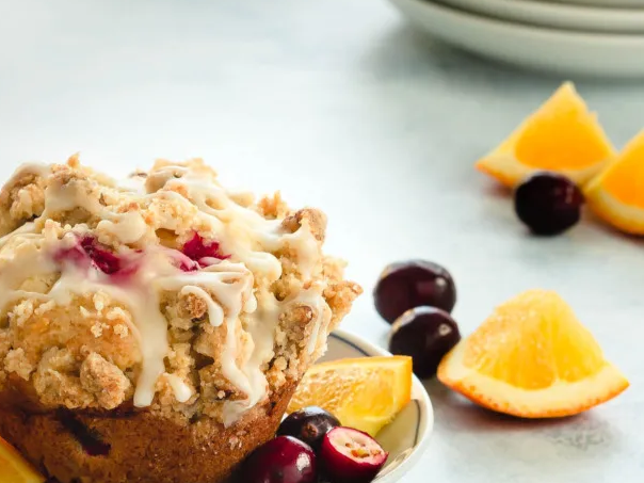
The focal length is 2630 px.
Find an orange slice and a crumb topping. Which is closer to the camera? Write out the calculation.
Orange slice: at (533, 360), depth ~ 58.7 cm
Crumb topping: at (141, 291), depth ~ 50.6 cm
Compare the depths: 50.6 < 58.7
Answer: crumb topping
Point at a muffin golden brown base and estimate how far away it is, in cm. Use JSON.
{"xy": [128, 451], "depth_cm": 50.9}
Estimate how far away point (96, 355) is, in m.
0.496
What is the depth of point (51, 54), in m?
0.798
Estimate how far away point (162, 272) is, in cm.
50.7
